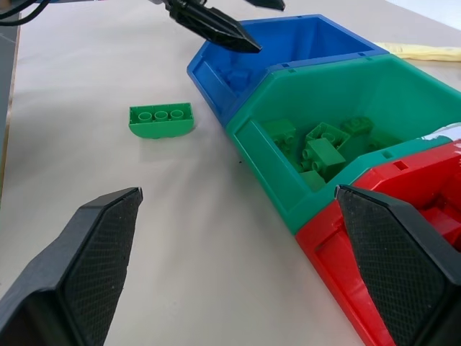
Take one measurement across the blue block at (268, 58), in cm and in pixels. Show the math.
True size ≈ 17.5 cm
Opposite edges: (199, 89), (340, 26)
Size in the image = √((340 - 199)² + (89 - 26)²) = 154 px
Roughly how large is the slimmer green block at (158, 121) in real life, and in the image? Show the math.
True size ≈ 6.2 cm
Opposite edges: (129, 123), (193, 119)
Size in the image = √((193 - 129)² + (123 - 119)²) = 64 px
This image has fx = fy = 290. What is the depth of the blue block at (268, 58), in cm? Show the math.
Distance = focal length × true size / size in the image = 290 × 17.5 / 154 = 33.0 cm
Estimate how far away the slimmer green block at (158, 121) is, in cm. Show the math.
Distance = focal length × true size / size in the image = 290 × 6.2 / 64 = 28.1 cm
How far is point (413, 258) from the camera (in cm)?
6.4
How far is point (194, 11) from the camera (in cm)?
24.1
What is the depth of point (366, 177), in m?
0.168
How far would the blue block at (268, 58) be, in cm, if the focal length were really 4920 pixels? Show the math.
Distance = focal length × true size / size in the image = 4920 × 17.5 / 154 = 559.1 cm
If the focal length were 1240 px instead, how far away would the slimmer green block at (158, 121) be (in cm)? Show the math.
Distance = focal length × true size / size in the image = 1240 × 6.2 / 64 = 120.1 cm
